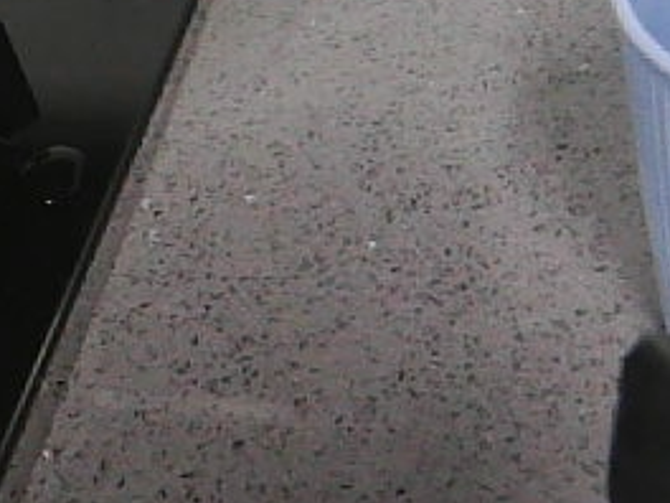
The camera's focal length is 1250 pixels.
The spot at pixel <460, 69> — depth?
It's about 15.6 inches away.
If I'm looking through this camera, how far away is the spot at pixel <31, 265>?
It's roughly 13.9 inches from the lens.
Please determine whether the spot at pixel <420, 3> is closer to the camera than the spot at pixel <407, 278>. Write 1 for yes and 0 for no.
0
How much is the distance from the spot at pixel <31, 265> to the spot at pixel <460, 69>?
I'd say 5.8 inches.
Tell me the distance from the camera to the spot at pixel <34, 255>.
Roughly 14.0 inches.
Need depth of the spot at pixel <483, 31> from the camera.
It's roughly 16.0 inches from the lens.
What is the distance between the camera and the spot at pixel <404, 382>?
Roughly 12.6 inches.
